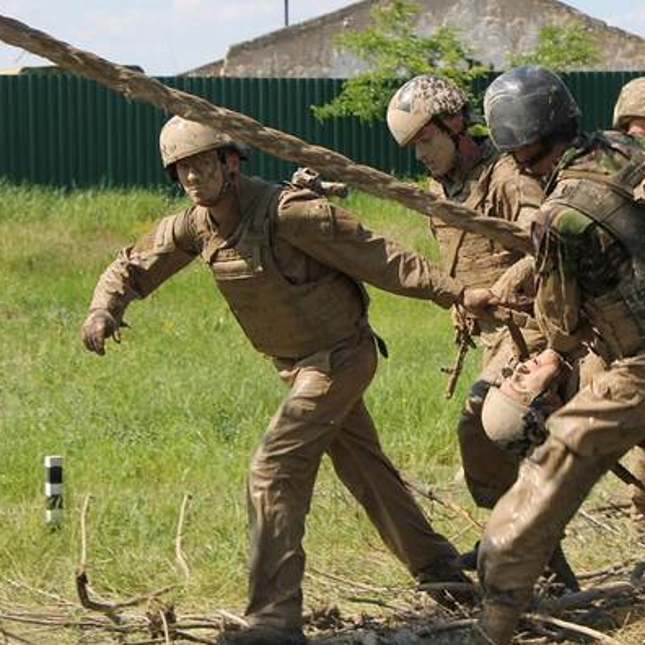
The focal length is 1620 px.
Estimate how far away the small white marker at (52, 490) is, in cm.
753.9
